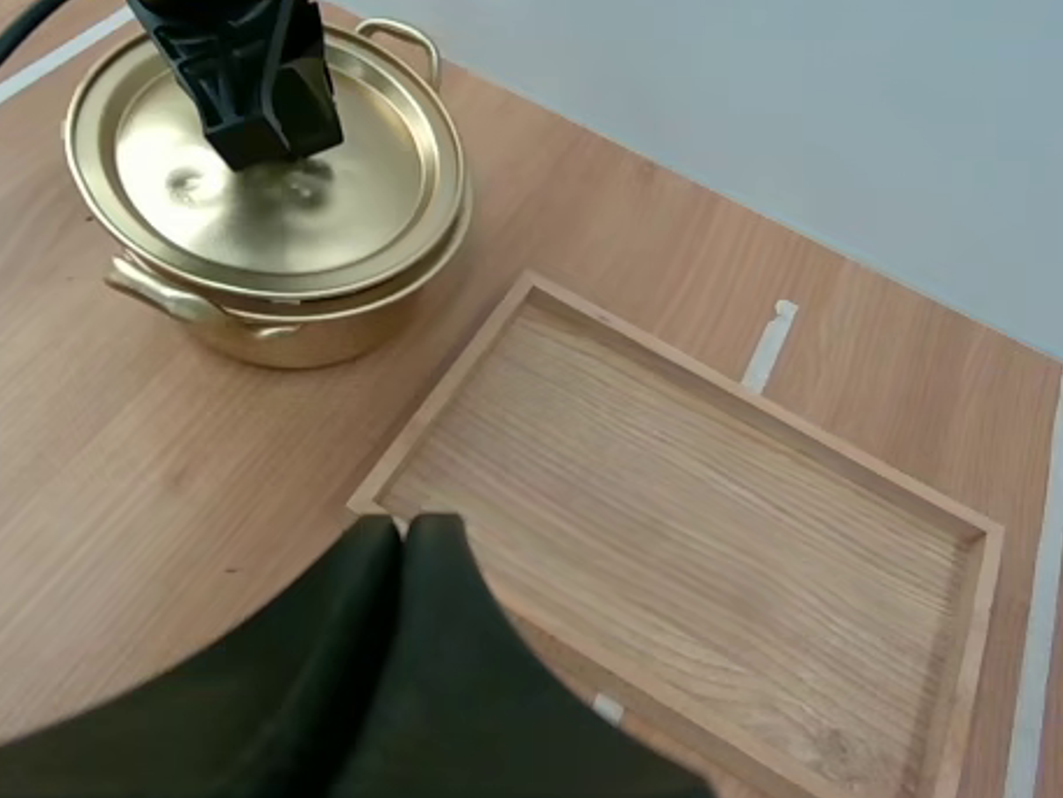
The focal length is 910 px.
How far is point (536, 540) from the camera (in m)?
0.394
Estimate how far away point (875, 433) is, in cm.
47.0
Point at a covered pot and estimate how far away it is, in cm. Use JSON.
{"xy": [277, 312], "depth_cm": 36.8}
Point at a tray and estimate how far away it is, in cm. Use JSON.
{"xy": [487, 405], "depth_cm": 43.1}
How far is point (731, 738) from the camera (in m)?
0.342
